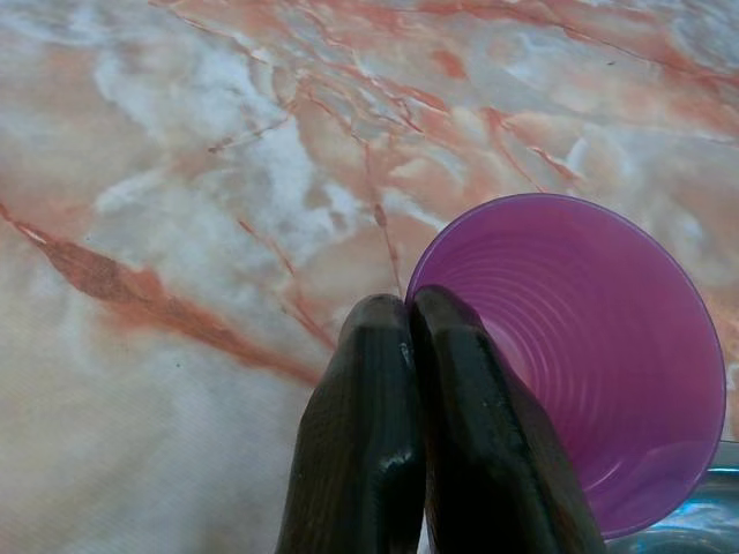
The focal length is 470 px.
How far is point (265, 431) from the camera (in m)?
0.161
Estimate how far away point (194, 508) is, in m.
0.145
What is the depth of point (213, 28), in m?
0.257
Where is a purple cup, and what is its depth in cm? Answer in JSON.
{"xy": [596, 317], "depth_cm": 14.3}
